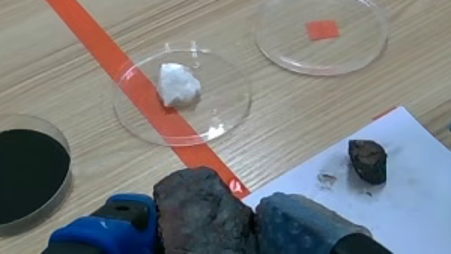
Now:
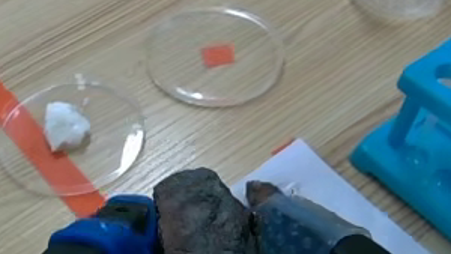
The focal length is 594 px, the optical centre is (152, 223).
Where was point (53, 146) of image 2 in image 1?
[166, 102]
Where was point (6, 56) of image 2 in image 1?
[123, 23]
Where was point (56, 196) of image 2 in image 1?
[167, 145]
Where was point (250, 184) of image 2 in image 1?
[353, 142]
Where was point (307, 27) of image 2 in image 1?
[411, 8]
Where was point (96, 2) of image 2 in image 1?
out of view
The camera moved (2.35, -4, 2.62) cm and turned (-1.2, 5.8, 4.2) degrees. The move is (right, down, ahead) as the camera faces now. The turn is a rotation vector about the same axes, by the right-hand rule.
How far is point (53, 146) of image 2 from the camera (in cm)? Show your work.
Match in image 1: (166, 102)
Lens distortion: small
Corrected for the turn = (166, 102) rotated by (1.2, -5.8, -4.2) degrees = (96, 90)
Parallax in y = 90 − 146 = -56 px
Pixels from centre = 90 − 223 = -133 px
Depth = (focal length × move down − pixels from centre × move ahead) / parallax = (594 × (-4) − (-133) × 2.62) / (-56) = (-2376 − (-348.46)) / (-56) = -2027.54 / (-56) = 36.2 cm
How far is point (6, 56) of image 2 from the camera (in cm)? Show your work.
Match in image 1: (123, 23)
Lens distortion: small
Corrected for the turn = (123, 23) rotated by (1.2, -5.8, -4.2) degrees = (46, 12)
Parallax in y = 12 − 56 = -44 px
Pixels from centre = 12 − 223 = -211 px
Depth = (focal length × move down − pixels from centre × move ahead) / parallax = (594 × (-4) − (-211) × 2.62) / (-44) = (-2376 − (-552.82)) / (-44) = -1823.18 / (-44) = 41.4 cm
